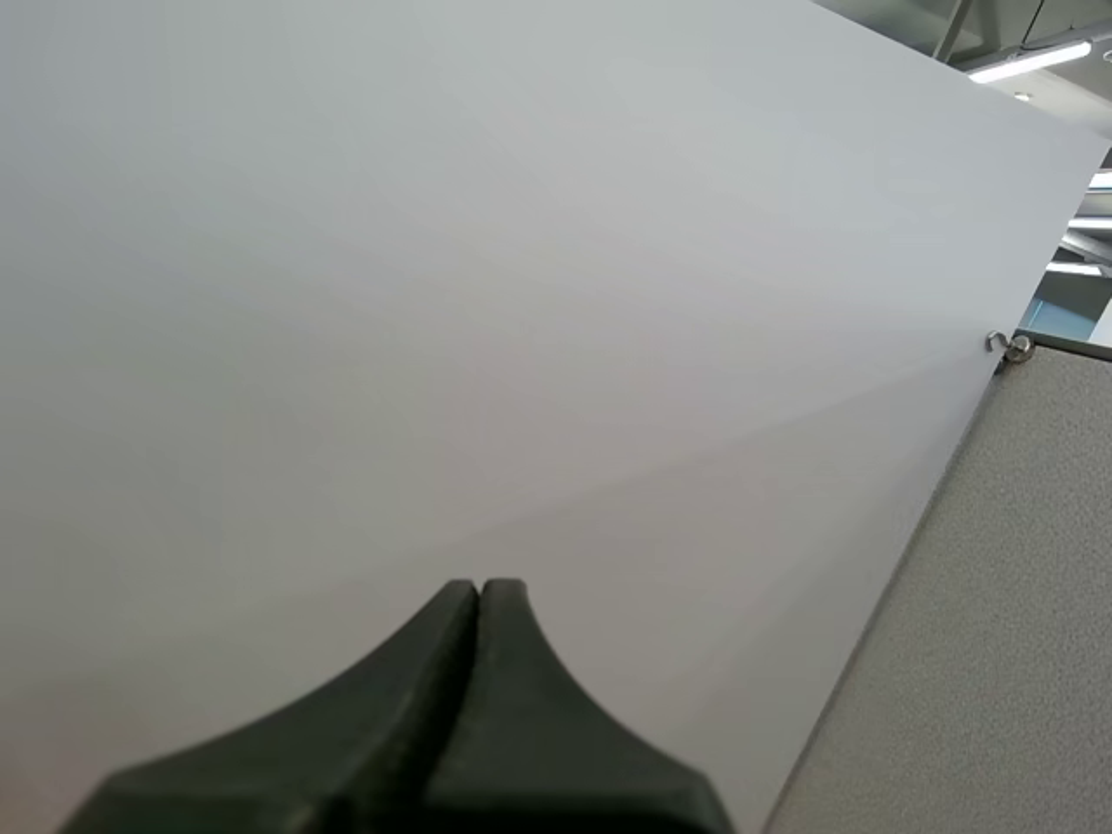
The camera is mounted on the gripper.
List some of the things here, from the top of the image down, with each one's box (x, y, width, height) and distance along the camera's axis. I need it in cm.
- white board: [0, 0, 1103, 831], 48.0 cm
- fluorescent ceiling light: [970, 42, 121, 41], 298.3 cm
- gray fabric partition: [768, 348, 344, 486], 48.0 cm

